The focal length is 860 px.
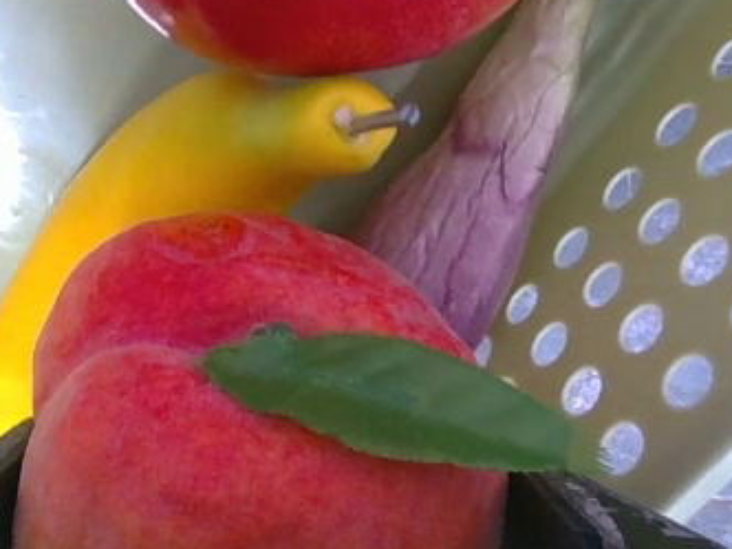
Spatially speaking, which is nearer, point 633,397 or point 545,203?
point 633,397

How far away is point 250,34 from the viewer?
4.31 inches

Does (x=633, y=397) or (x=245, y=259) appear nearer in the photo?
(x=245, y=259)

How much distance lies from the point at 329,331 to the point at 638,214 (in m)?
0.08

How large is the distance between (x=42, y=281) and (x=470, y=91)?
0.09 meters

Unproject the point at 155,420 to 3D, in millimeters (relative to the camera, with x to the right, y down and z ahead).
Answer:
(-23, 16, 93)

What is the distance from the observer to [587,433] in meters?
0.15

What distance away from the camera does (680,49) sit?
0.576 ft

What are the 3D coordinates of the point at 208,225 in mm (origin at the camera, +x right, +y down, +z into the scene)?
(-22, -7, 120)

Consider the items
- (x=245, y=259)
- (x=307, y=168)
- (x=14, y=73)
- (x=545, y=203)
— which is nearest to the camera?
(x=245, y=259)

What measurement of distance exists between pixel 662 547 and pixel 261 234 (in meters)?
0.06

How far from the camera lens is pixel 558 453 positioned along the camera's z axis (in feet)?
0.29

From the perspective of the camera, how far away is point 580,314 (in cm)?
16.3

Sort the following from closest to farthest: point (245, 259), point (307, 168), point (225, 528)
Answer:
point (225, 528)
point (245, 259)
point (307, 168)

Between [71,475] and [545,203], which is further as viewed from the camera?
[545,203]

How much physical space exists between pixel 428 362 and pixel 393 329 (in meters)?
0.02

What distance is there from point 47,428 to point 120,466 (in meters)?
0.01

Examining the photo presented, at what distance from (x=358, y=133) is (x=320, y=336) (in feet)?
0.13

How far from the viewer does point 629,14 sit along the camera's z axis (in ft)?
0.59

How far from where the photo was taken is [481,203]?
160 mm

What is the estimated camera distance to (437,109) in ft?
0.59

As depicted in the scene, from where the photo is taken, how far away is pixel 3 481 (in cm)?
10.6

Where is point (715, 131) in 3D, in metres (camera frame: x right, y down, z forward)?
(0.060, -0.025, 0.157)
